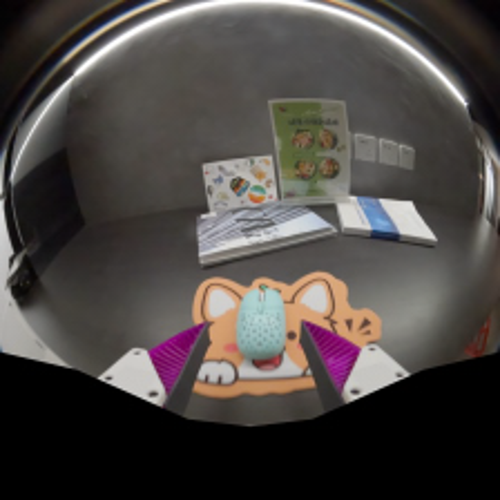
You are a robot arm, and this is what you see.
the mouse aperture needed - 5.3 cm
distance from camera to the mouse - 20.1 cm
